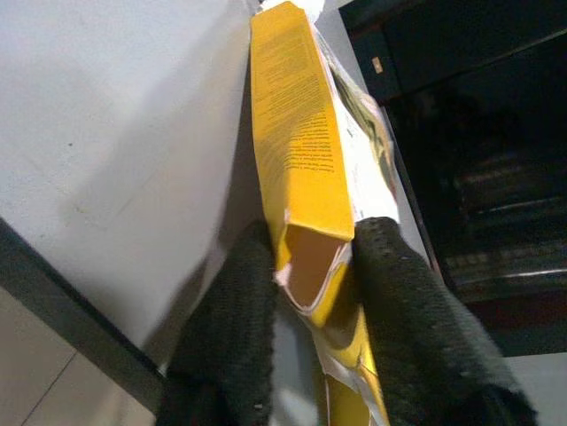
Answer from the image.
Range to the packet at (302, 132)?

That's 0.121 m.

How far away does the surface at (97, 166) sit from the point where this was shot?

Estimated at 0.087 m.

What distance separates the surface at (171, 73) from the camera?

Estimated at 0.122 m.

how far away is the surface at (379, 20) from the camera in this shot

1.026 m or so.

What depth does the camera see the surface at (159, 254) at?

Roughly 0.094 m.

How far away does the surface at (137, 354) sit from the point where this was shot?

0.079 m or so.

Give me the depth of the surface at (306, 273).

It's 0.085 m away.

